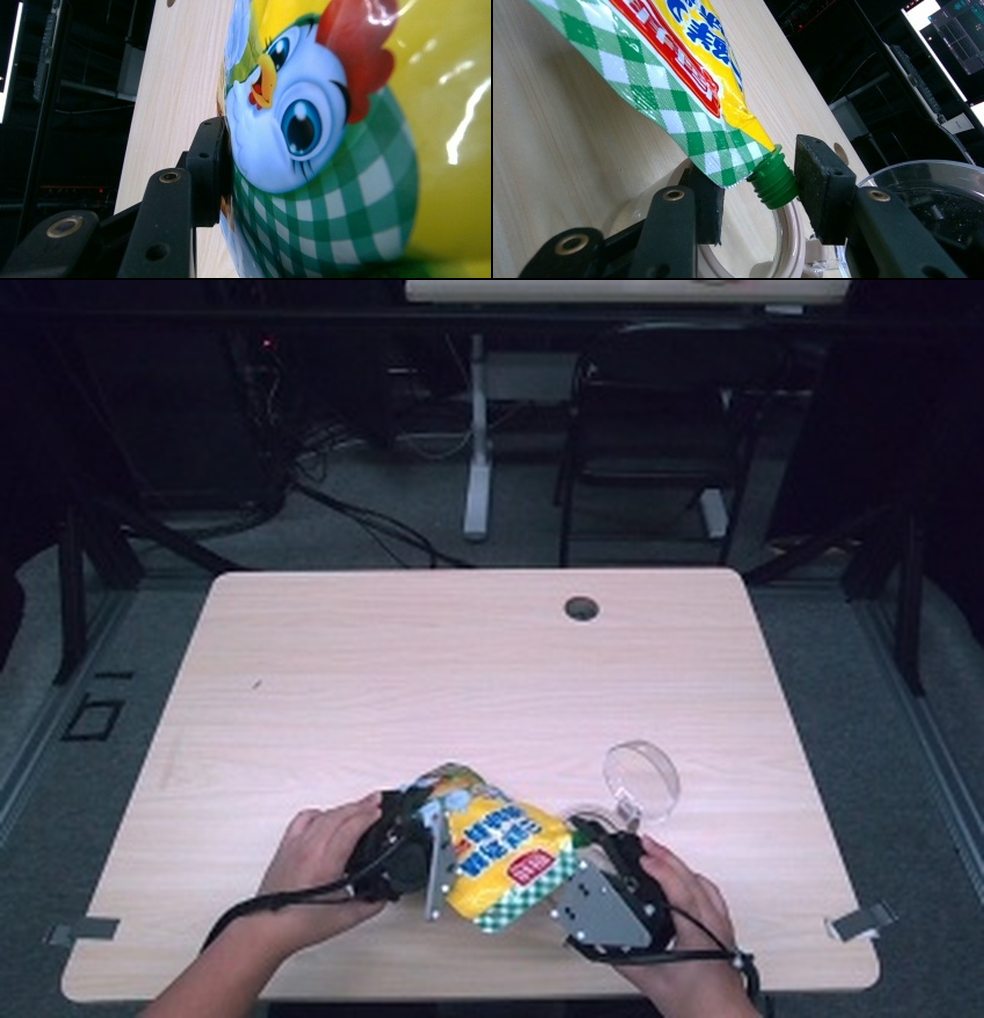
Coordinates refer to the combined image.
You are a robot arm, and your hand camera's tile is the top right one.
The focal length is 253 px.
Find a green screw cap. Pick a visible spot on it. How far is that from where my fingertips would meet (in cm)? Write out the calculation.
Where the fingertips would meet: pixel (757, 153), depth ≈ 11.2 cm
Green screw cap: pixel (775, 181), depth ≈ 9.5 cm
Forward = object depth - fingertip depth = 9.5 - 11.2 = -1.7 cm
Right of the fingertips ≈ 0.5 cm
Down from the fingertips ≈ 0.9 cm
Straight-line distance = √(forward² + right² + down²) = √((-1.7)² + 0.5² + 0.9²) = 2.0 cm
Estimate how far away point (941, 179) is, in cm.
12.3
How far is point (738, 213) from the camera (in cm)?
24.0
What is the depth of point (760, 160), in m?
0.09
